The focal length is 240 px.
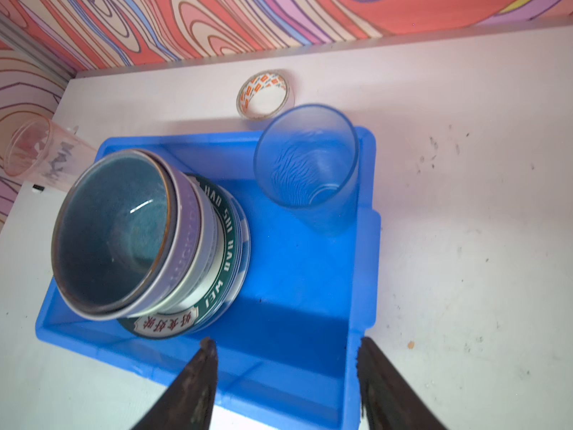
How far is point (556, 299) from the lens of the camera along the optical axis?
22.8 centimetres

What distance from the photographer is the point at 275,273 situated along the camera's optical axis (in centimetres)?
30.9

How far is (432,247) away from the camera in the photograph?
10.63 inches

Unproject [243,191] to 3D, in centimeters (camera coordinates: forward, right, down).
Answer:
(35.8, -6.4, -3.2)

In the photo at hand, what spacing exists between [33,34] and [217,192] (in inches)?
25.48

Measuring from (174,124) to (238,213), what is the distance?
25.1cm

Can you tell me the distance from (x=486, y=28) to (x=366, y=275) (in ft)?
1.277

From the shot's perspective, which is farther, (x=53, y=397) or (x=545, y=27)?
(x=53, y=397)

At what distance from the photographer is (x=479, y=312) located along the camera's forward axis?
24.3 centimetres

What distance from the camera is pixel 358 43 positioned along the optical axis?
39.1 centimetres

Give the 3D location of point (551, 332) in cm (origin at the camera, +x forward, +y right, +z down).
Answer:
(22.3, 24.7, 10.2)

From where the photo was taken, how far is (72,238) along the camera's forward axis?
0.821 feet

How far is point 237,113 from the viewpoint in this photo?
1.347 feet

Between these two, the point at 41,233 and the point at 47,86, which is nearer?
the point at 41,233

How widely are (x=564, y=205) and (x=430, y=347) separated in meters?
0.194

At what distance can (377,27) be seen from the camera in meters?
0.379

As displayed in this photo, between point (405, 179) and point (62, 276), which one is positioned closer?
point (62, 276)

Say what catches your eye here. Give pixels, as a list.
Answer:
- bluish tumbler (307,167)
